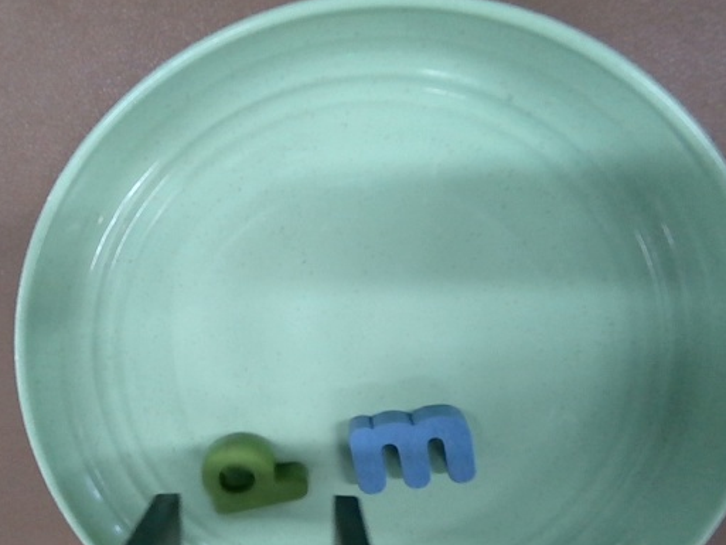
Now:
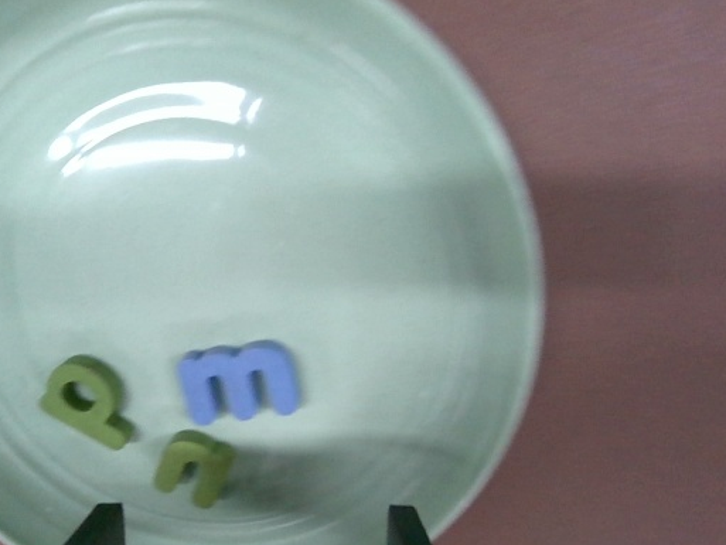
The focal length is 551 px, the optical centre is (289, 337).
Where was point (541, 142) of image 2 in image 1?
out of view
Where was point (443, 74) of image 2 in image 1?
[688, 140]
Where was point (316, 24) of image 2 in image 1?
[532, 87]
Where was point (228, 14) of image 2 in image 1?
[430, 76]
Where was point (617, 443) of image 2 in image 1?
out of view
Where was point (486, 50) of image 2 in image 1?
[693, 103]
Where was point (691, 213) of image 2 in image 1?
out of view
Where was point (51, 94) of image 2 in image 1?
[227, 157]
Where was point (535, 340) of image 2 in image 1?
out of view
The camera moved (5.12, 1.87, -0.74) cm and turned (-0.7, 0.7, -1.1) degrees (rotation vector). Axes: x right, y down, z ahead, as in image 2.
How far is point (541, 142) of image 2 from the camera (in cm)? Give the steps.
In image 1: out of view, so can't triangulate
Depth by eye ≈ 15.7 cm
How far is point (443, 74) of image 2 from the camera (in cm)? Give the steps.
In image 1: (688, 140)
Lens distortion: small
Without the rotation = (688, 140) rotated by (0.7, -0.7, 1.1) degrees = (683, 142)
Disparity in x = 683 − 443 = 240 px
Pixels from centre = 683 − 289 = 394 px
Depth = (focal length × move right − pixels from centre × move ahead) ÷ disparity = (551 × 5.12 − 394 × (-0.74)) ÷ 240 = (2821.12 − (-291.56)) ÷ 240 = 3112.68 ÷ 240 = 13.0 cm
